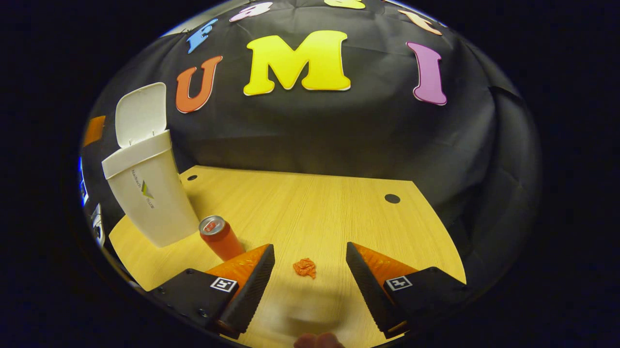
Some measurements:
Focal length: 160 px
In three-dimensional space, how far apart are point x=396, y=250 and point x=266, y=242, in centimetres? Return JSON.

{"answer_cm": 28.9}

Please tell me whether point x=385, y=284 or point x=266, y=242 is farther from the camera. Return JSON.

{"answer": "point x=266, y=242"}

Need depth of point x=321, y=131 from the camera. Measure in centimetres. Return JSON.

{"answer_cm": 48.1}

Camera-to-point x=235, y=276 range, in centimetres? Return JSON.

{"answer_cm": 7.9}

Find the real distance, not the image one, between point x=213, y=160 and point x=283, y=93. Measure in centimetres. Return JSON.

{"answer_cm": 47.8}

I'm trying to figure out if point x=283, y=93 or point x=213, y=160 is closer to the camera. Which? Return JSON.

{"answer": "point x=283, y=93"}

